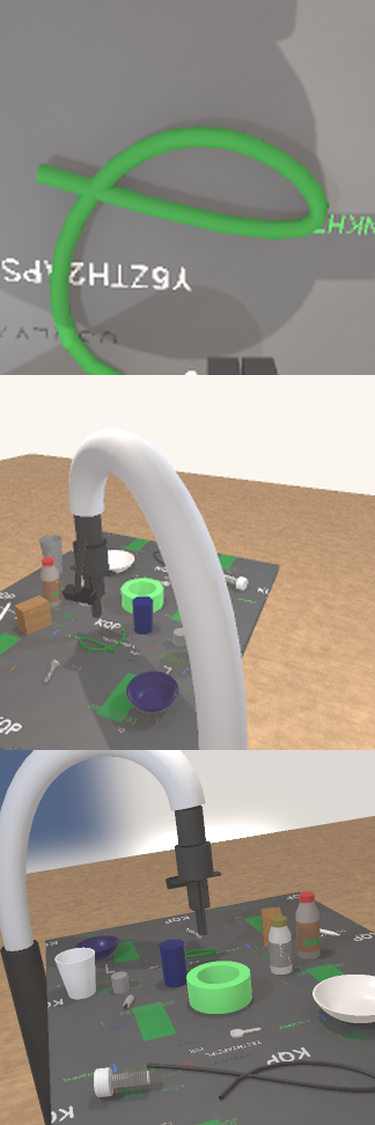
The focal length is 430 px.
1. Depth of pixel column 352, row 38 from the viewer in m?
0.138 m
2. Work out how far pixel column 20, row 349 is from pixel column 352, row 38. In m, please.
0.160 m
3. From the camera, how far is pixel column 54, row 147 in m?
0.147 m
